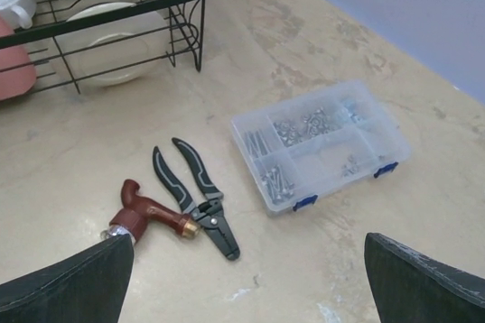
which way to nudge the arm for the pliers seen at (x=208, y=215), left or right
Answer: left
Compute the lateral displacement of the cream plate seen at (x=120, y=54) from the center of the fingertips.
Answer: left 16.0 cm
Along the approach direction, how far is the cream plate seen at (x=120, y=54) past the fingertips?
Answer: approx. 35.5 cm
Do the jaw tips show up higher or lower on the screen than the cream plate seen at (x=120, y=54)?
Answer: lower
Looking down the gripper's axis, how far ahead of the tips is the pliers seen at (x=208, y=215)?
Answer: approx. 20.3 cm
